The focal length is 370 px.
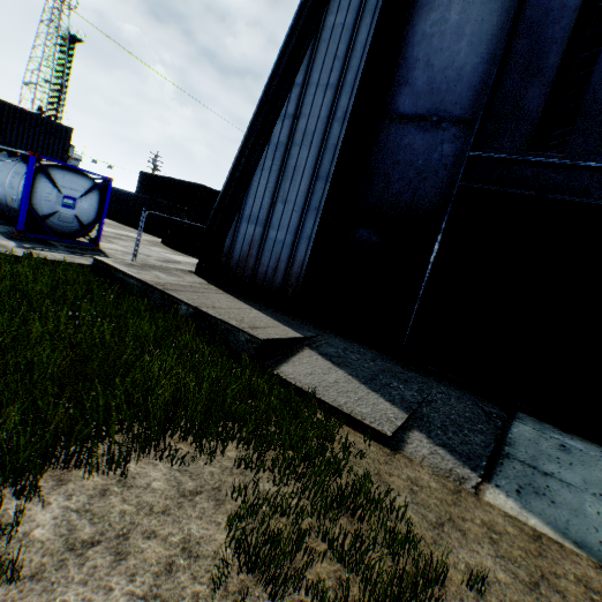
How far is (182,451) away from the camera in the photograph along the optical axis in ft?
14.1

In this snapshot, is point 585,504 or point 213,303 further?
point 213,303

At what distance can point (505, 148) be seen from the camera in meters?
7.95

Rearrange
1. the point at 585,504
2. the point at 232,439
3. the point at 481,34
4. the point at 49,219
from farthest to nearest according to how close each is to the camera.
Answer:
the point at 49,219
the point at 481,34
the point at 585,504
the point at 232,439

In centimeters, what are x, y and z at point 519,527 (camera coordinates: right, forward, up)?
(281, 460, -291)

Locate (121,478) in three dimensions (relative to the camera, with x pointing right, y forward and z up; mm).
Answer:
(-1739, 3643, -1725)

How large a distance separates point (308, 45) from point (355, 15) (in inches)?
61.9

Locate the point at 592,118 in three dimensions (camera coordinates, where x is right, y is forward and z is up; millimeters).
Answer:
(5752, 7109, 3603)

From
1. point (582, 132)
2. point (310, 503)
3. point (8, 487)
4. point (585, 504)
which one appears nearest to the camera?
point (8, 487)

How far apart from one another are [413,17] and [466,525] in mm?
11845

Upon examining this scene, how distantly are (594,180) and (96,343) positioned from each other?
9456 mm

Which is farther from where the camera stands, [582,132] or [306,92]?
[306,92]

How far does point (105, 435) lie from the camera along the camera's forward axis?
4113mm

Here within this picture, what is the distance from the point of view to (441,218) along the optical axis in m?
9.30

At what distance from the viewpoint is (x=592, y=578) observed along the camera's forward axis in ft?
13.2

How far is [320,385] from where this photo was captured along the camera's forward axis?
6937 millimetres

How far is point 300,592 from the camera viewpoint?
2.93 m

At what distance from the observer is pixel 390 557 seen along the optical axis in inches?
139

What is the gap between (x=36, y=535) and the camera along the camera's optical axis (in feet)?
9.30

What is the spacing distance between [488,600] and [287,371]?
15.1 ft

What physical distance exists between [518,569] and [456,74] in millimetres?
10290

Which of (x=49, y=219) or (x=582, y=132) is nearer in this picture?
(x=582, y=132)

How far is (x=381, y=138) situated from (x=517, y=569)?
9861 mm
